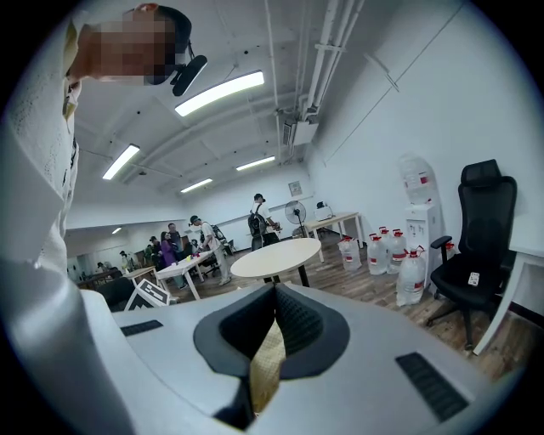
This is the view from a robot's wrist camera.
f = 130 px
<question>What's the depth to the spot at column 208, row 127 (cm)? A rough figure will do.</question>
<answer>261 centimetres.</answer>
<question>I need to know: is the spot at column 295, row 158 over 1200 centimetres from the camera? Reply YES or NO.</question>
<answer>NO.</answer>
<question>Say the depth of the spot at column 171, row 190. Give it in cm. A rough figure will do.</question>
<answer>479 centimetres.</answer>
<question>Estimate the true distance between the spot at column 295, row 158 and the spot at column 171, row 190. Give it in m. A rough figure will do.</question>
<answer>5.90 metres.</answer>
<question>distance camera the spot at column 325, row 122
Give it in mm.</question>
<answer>2755 millimetres.</answer>
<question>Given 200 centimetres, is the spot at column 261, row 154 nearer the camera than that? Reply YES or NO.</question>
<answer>NO.</answer>
